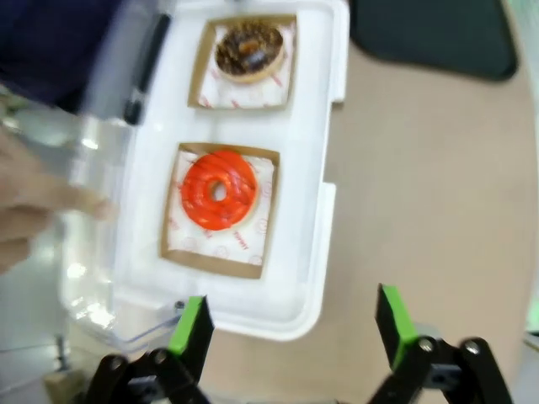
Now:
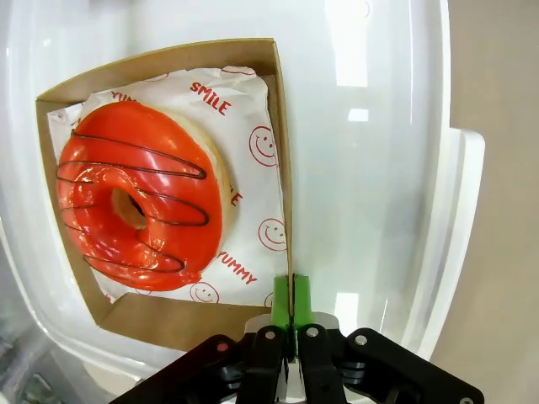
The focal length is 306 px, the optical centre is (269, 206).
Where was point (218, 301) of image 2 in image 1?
[227, 258]
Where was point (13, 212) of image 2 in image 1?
[117, 203]
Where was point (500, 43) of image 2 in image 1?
[360, 151]
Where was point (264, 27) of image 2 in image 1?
[266, 144]
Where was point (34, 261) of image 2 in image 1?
[117, 235]
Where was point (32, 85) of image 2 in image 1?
[152, 142]
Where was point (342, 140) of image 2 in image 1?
[288, 188]
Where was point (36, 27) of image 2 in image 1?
[161, 114]
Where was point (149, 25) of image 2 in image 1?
[222, 134]
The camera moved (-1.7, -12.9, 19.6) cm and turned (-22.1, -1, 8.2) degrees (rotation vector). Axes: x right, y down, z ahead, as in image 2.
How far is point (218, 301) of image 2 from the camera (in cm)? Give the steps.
In image 1: (227, 258)
Lens distortion: small
With the camera's turn undone = (227, 258) rotated by (22.1, 1, -8.2) degrees = (232, 144)
Disparity in y = 144 - 301 = -157 px
Pixels from centre = 144 - 206 = -62 px
Depth = (focal length * move down - pixels from centre * move ahead) / disparity = (306 * (-12.9) - (-62) * 19.6) / (-157) = (-3947.4 - (-1215.2)) / (-157) = -2732.2 / (-157) = 17.4 cm
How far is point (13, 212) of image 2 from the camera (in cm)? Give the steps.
In image 1: (117, 203)
Lens distortion: too large to triangulate
Depth: about 18.2 cm
